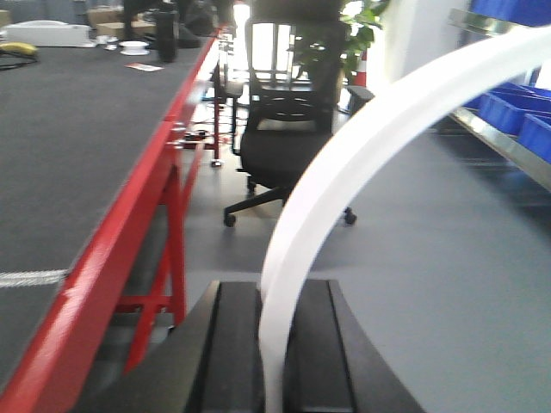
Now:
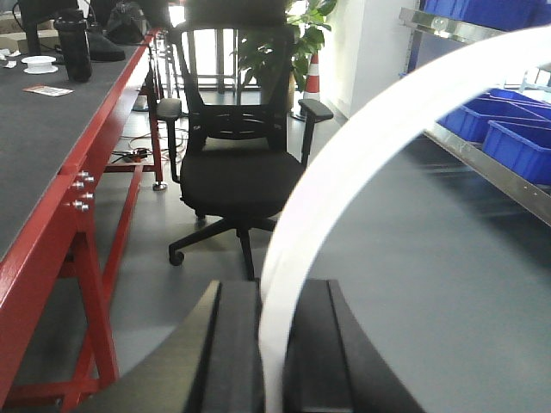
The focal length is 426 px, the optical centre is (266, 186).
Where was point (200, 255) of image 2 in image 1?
[249, 219]
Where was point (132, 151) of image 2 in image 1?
[193, 133]
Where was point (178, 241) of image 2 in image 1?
[232, 206]
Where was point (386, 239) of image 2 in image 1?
[420, 222]
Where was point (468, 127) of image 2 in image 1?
[507, 120]
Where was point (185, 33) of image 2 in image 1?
[250, 26]
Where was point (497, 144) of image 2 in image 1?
[532, 136]
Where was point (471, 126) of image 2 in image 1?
[509, 120]
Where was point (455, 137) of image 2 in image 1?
[493, 129]
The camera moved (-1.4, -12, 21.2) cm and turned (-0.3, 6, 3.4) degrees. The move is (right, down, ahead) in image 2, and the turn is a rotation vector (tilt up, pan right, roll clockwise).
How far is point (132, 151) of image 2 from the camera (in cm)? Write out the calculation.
Same point in image 1: (193, 133)
Lens distortion: small
With the camera's turn undone = (193, 133) rotated by (0.3, -6, -3.4) degrees = (143, 135)
Parallax in y = 135 − 151 = -16 px
Pixels from centre = 135 − 186 = -51 px
Depth = (focal length × move down − pixels from centre × move ahead) / parallax = (426 × (-12) − (-51) × 21.2) / (-16) = (-5112 − (-1081.2)) / (-16) = -4030.8 / (-16) = 251.9 cm
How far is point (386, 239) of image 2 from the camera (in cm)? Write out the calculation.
Same point in image 1: (420, 222)
Lens distortion: small
With the camera's turn undone = (420, 222) rotated by (0.3, -6, -3.4) degrees = (373, 211)
Parallax in y = 211 − 239 = -28 px
Pixels from centre = 211 − 186 = 25 px
Depth = (focal length × move down − pixels from centre × move ahead) / parallax = (426 × (-12) − 25 × 21.2) / (-28) = (-5112 − 530) / (-28) = -5642 / (-28) = 201.5 cm
